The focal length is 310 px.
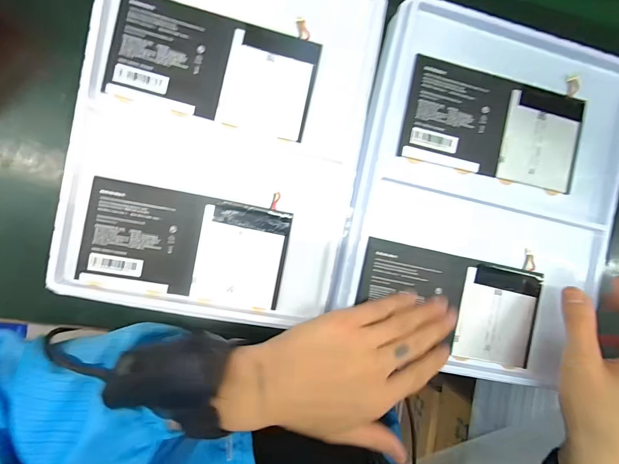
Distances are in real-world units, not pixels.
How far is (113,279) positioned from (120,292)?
0.01m

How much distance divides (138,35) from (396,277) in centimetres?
31.0

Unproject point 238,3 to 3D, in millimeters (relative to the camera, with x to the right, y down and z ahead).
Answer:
(-64, -204, 277)

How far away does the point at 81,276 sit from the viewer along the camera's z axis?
0.27 m

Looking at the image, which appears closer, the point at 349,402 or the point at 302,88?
the point at 349,402

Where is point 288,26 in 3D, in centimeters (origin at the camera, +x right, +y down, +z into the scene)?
(-1.9, -18.8, 28.5)

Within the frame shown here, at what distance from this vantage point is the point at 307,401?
8.42 inches

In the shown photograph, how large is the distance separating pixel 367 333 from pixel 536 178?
219 millimetres

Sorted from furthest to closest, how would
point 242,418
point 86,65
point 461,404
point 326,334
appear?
point 461,404, point 86,65, point 326,334, point 242,418

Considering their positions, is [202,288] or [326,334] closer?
[326,334]

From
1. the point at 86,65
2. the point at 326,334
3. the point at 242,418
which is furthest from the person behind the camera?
the point at 86,65

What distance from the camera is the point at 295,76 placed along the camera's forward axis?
287 millimetres

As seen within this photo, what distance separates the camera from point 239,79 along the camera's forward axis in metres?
0.28

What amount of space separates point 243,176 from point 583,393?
0.33m

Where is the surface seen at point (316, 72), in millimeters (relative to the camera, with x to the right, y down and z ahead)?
(6, -147, 287)

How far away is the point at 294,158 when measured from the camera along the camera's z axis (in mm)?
289

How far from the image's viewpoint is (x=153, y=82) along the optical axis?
271mm

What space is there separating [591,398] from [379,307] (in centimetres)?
17.3

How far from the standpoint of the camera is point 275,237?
0.29 m

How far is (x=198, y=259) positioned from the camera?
0.28 m

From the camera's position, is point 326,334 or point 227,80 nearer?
point 326,334

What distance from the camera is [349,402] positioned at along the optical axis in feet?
0.72

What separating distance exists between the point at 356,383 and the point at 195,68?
0.29m
